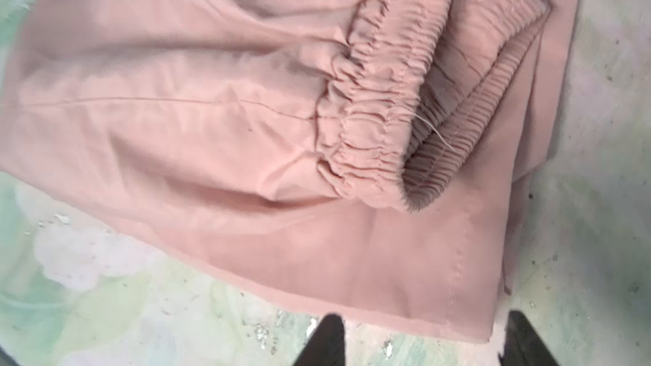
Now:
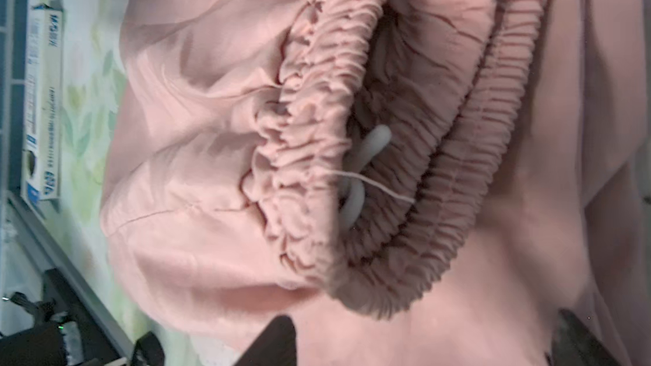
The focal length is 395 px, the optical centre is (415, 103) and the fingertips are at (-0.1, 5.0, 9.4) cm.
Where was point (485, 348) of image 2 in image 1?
[423, 262]
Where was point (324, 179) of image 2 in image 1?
[407, 116]
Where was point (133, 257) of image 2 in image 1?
[102, 134]
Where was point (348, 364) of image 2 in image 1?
[307, 266]
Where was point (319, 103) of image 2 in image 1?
[399, 70]
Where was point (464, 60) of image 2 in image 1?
[467, 83]
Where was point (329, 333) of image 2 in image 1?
[291, 243]
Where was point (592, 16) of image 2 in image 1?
[534, 88]
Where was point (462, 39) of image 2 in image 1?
[470, 70]
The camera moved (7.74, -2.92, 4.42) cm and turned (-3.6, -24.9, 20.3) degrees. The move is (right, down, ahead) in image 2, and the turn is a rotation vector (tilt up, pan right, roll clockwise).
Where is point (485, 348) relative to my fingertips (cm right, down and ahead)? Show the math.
Same point in image 1: (423, 262)
Lens distortion: small
Without the rotation = (423, 262) rotated by (3.6, 24.9, -20.3) degrees = (663, 208)
Parallax in x = 663 − 485 = 178 px
Pixels from centre = 663 − 415 = 248 px
Depth = (focal length × move right − pixels from centre × move ahead) ÷ parallax = (395 × 7.74 − 248 × 4.42) ÷ 178 = (3057.3 − 1096.16) ÷ 178 = 1961.14 ÷ 178 = 11.0 cm
Right of the camera ≈ 1.9 cm
Down from the camera ≈ 6.4 cm
From the fingertips = (right, down, depth) − fingertips = (1.9, 6.4, 11.0) − (-0.1, 5.0, 9.4) = (2.0, 1.4, 1.6) cm
Would closing now pinch that exact spot? no
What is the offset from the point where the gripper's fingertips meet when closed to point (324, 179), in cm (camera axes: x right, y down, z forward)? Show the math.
Same point in image 1: (407, 116)
Lens distortion: small
Without the rotation = (407, 116) rotated by (3.6, 24.9, -20.3) degrees = (586, 61)
Parallax in x = 586 − 324 = 262 px
Pixels from centre = 586 − 415 = 171 px
Depth = (focal length × move right − pixels from centre × move ahead) ÷ parallax = (395 × 7.74 − 171 × 4.42) ÷ 262 = (3057.3 − 755.82) ÷ 262 = 2301.48 ÷ 262 = 8.8 cm
Right of the camera = (x − centre x) × depth ÷ focal length = (324 − 415) × 8.8 ÷ 395 = -2.0 cm
Down from the camera = (y − centre y) × depth ÷ focal length = (179 − 103) × 8.8 ÷ 395 = 1.7 cm
From the fingertips = (right, down, depth) − fingertips = (-2.0, 1.7, 8.8) − (-0.1, 5.0, 9.4) = (-1.9, -3.3, -0.6) cm
Would closing now pinch that exact spot? no
